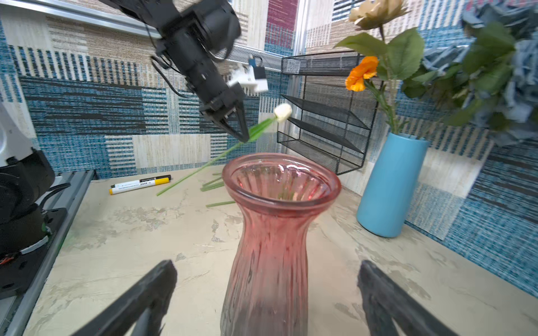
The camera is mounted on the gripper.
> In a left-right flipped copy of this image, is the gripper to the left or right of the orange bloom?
right
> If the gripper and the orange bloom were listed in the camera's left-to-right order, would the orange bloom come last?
yes
